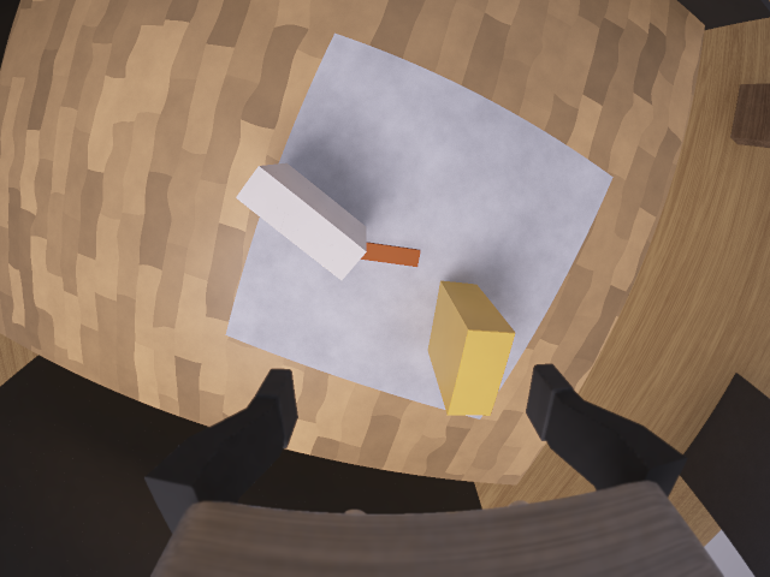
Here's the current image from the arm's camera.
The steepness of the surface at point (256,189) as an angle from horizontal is 0°.
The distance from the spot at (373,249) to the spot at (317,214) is 0.14 m.
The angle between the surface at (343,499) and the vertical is 0°.
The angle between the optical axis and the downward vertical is 20°.
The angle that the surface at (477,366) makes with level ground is 0°.
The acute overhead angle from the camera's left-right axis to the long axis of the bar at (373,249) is 9°.
